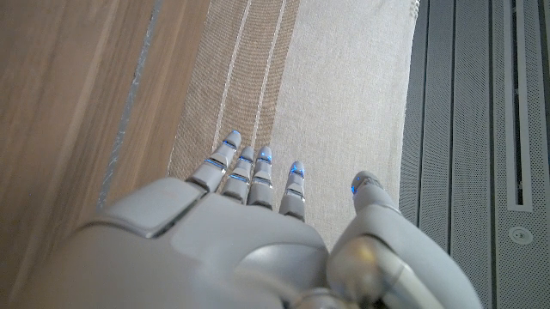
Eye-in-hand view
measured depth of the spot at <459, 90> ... 1.189 m
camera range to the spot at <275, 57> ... 0.633 m
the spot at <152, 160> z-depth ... 0.373 m
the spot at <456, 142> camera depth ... 1.119 m
